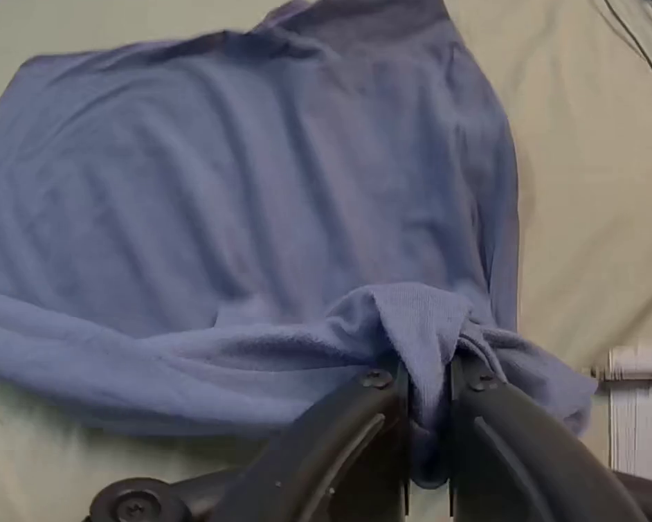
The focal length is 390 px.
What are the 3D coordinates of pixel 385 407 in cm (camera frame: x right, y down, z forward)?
(1.2, 3.4, 8.8)

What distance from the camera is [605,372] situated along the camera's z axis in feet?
0.63

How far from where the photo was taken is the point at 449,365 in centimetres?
10.0

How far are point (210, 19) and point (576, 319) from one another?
0.49m

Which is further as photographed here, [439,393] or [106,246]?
[106,246]

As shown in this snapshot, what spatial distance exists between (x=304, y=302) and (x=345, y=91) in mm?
190

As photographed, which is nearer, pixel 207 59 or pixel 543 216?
pixel 543 216

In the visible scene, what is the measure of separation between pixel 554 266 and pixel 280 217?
192 mm

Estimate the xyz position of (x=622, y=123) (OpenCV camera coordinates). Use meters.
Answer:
(0.267, -0.119, 0.269)

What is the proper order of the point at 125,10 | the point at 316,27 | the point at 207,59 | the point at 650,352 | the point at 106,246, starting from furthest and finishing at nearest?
1. the point at 125,10
2. the point at 207,59
3. the point at 316,27
4. the point at 106,246
5. the point at 650,352

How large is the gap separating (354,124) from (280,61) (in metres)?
0.10

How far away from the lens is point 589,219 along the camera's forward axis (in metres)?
0.24

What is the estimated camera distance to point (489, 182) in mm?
250

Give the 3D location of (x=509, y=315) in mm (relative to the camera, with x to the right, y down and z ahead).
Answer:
(109, 36, 220)

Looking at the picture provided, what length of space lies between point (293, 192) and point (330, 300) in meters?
0.09

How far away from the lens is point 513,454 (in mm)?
66

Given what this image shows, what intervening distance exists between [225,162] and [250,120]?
0.154ft

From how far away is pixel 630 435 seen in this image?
0.18m

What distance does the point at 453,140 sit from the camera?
264mm

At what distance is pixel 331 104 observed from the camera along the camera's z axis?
1.046 ft

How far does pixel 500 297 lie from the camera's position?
8.87 inches

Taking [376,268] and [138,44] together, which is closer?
[376,268]

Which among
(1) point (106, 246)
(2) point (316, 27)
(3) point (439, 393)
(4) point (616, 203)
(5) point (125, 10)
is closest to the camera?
(3) point (439, 393)
